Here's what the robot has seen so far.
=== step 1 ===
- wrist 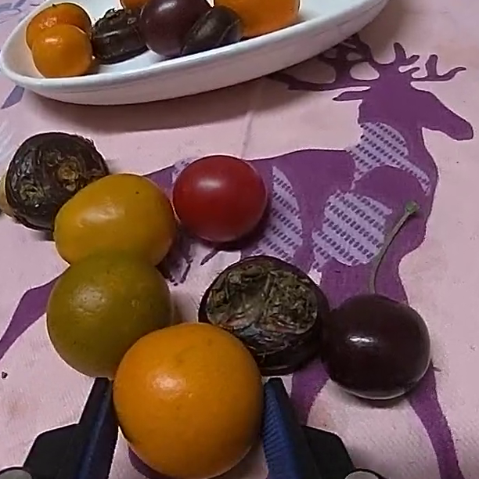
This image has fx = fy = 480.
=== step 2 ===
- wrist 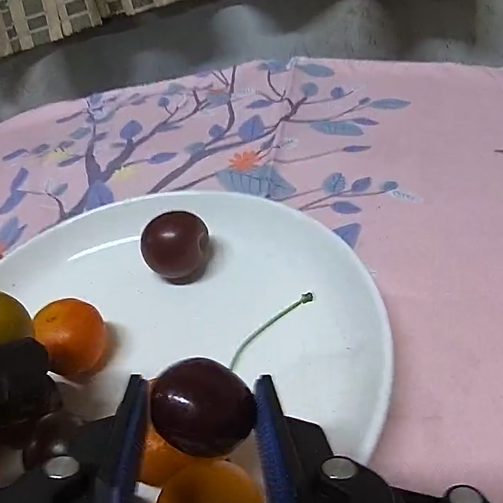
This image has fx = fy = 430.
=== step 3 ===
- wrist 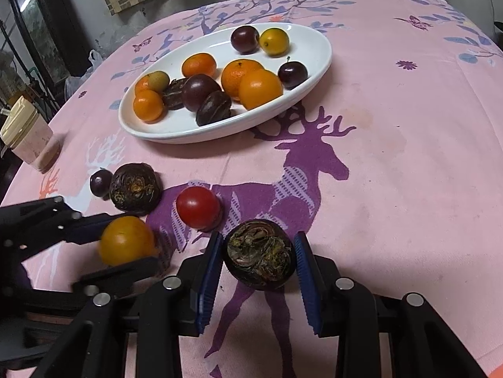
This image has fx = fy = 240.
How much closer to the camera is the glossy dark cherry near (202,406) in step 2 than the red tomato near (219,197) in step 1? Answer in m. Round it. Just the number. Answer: 0.05
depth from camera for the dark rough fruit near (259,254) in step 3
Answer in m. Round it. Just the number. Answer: 0.11
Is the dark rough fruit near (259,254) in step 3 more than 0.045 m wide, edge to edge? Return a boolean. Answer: False
